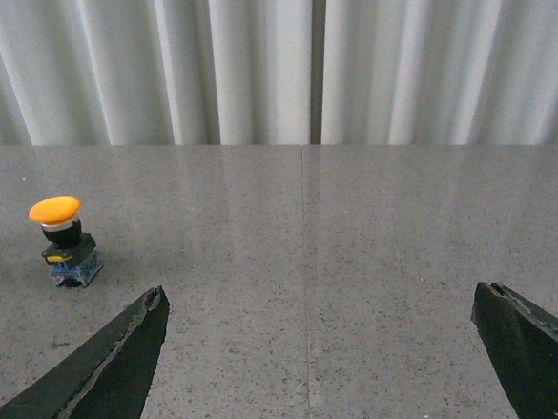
What's the camera depth reading for the yellow button located at (63, 241)?

It's about 32.6 cm away.

Which has more distance from the camera: the tabletop located at (303, 292) or the surface at (369, 229)?

the surface at (369, 229)

Depth estimate for the surface at (63, 410), please.

I'd estimate 6.0 cm.

